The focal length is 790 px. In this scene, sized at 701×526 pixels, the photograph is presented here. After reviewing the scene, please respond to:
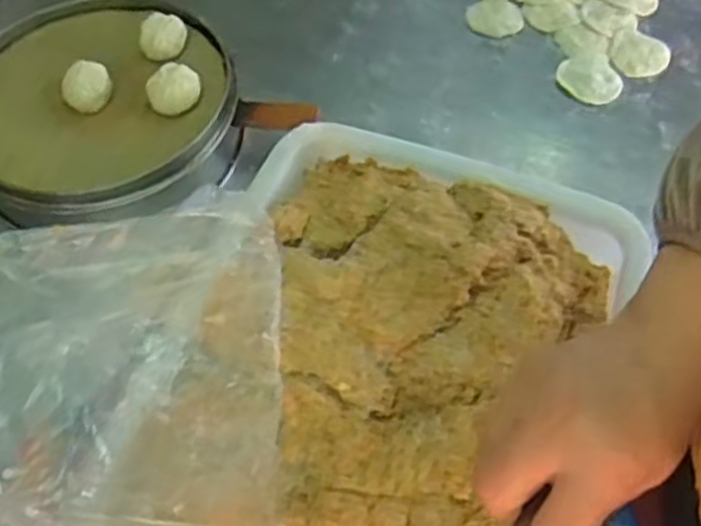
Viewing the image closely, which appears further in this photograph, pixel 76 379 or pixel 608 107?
pixel 608 107

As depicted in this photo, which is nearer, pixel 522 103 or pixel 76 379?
pixel 76 379

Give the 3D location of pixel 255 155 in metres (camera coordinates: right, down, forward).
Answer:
(-0.086, -0.099, 0.725)

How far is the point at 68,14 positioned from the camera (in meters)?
0.727

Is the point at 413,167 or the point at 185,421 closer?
the point at 185,421

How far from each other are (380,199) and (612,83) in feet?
1.062

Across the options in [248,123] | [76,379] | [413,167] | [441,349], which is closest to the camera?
[76,379]

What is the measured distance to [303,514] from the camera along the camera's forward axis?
0.460 meters

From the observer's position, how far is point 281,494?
0.456 metres

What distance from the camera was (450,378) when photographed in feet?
1.617

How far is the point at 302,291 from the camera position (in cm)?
52.6

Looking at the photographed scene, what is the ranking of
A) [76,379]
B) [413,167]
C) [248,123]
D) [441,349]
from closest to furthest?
[76,379]
[441,349]
[413,167]
[248,123]

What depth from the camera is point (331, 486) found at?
461 mm

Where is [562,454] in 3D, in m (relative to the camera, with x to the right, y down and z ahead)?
(0.089, 0.080, 0.336)

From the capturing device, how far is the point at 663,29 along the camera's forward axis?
78.5 centimetres

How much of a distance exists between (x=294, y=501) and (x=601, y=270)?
0.264 metres

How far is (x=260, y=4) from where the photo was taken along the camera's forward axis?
84.2cm

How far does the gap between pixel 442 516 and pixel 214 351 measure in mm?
164

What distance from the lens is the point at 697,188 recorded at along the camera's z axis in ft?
1.201

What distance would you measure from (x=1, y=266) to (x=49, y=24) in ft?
1.104

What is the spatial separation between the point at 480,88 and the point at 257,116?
22.3 centimetres

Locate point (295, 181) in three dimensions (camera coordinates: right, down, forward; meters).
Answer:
(-0.043, -0.065, 0.623)

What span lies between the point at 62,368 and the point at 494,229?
285 millimetres
